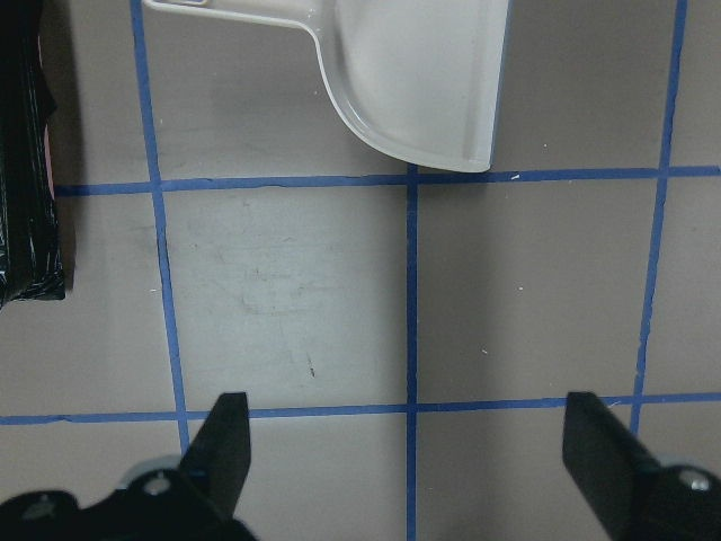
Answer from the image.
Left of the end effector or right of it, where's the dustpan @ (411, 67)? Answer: That's right.
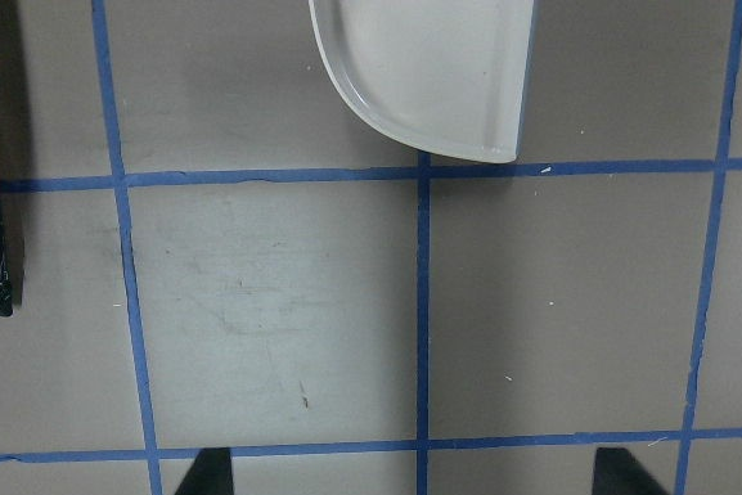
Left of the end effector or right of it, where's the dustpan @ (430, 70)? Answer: That's right.
